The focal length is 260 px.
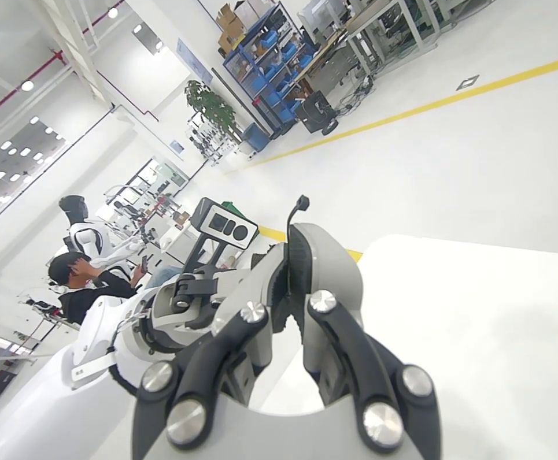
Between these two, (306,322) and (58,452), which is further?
(58,452)

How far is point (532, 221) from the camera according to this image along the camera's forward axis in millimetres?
1033

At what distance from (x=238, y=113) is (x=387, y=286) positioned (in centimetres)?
537.3

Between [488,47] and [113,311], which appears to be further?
[488,47]

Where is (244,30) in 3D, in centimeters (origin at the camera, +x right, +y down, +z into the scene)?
(-54.6, -323.2, 436.6)

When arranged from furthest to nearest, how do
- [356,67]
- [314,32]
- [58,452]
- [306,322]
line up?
[356,67] > [314,32] > [58,452] > [306,322]

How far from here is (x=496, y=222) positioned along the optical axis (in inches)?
44.52

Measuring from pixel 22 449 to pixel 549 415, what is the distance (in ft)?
1.66

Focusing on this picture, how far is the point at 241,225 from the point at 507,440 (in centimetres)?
34.3

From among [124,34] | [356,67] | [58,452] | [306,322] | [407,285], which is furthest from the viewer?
[124,34]

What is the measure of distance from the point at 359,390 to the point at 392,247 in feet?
1.60

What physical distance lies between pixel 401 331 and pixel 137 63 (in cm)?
743.6

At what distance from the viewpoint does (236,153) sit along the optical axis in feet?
20.25

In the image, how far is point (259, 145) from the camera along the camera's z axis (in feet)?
17.64

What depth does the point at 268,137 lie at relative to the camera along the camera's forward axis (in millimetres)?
5350

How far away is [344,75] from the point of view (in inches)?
159.71

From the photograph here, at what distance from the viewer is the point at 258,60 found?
4.57 meters

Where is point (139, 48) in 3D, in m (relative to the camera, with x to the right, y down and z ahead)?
(-3.000, -3.909, 5.859)

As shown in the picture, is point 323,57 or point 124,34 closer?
point 323,57

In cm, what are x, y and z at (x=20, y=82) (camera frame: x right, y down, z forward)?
(-542.5, -307.1, 574.2)

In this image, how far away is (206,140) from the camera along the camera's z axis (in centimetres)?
616.5

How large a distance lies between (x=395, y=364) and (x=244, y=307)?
0.160 ft

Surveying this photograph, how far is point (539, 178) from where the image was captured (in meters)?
1.13
